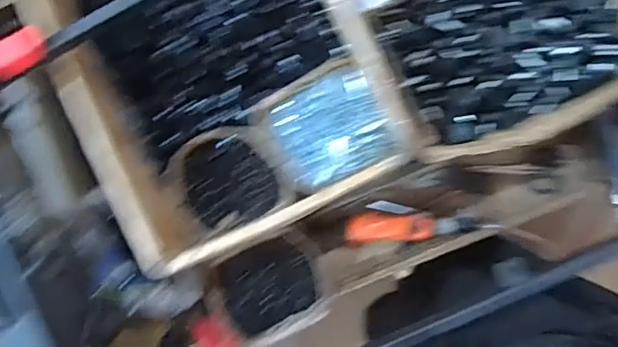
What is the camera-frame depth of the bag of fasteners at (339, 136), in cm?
69.4
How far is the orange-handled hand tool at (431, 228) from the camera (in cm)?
77.1
